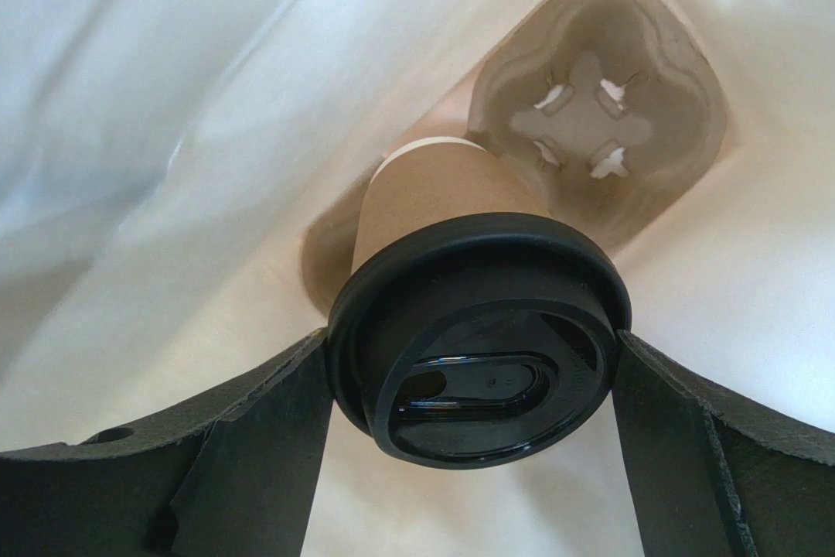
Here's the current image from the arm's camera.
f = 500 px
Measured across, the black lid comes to 7.3 cm.
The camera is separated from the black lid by 11.4 cm.
